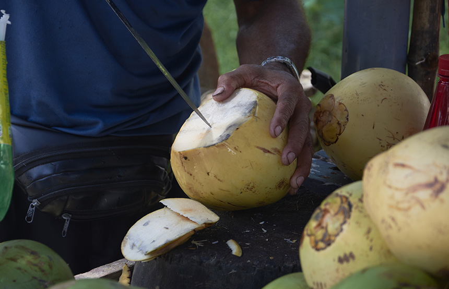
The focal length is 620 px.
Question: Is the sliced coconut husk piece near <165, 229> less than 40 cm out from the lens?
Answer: no

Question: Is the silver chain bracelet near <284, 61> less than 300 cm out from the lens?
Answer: yes

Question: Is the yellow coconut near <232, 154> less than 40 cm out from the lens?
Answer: no

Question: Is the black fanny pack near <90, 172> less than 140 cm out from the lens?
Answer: yes

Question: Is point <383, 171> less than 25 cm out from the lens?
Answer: no

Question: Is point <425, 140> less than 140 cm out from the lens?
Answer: yes

